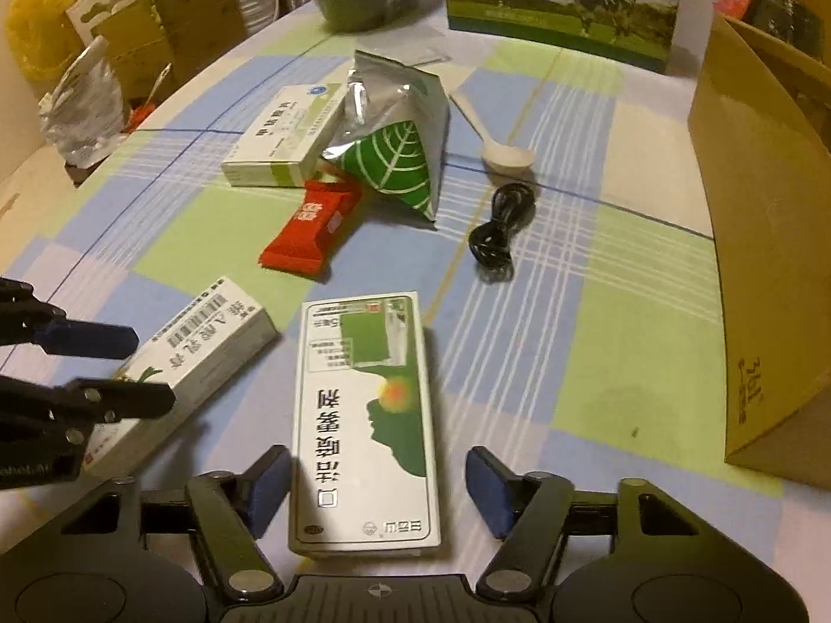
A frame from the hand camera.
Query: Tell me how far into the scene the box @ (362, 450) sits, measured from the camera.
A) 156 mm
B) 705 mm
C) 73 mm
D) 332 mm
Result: A)
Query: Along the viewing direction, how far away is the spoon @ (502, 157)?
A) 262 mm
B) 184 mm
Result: A)
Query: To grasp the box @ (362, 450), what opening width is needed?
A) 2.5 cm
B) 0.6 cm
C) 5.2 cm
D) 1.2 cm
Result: C)
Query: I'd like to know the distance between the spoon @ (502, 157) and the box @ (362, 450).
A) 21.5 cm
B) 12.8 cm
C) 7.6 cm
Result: A)
